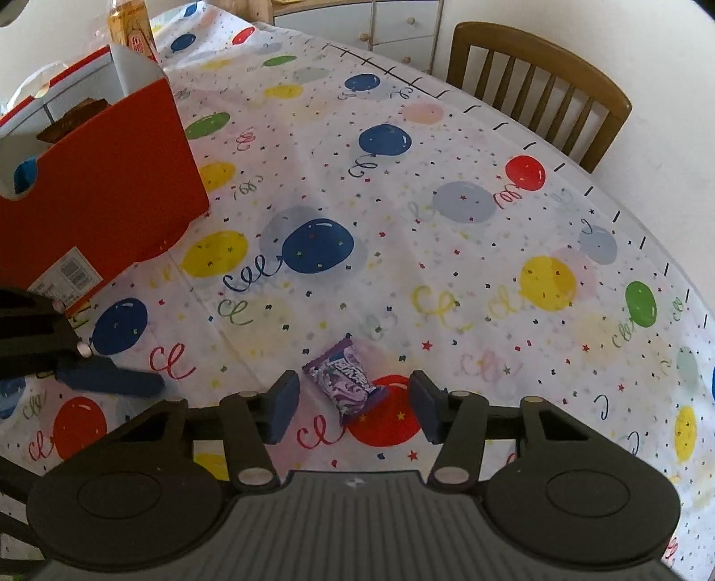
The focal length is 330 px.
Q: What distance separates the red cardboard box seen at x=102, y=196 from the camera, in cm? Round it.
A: It's about 15 cm away.
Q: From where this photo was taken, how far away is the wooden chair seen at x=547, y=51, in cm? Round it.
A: It's about 49 cm away.
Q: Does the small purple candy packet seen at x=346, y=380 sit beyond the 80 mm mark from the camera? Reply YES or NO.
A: YES
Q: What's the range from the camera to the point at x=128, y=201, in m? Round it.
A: It's 0.16 m away.
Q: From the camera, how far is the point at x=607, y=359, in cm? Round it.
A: Estimated at 17 cm.
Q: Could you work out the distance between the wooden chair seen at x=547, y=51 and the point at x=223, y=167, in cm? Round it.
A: Best guess: 73 cm.
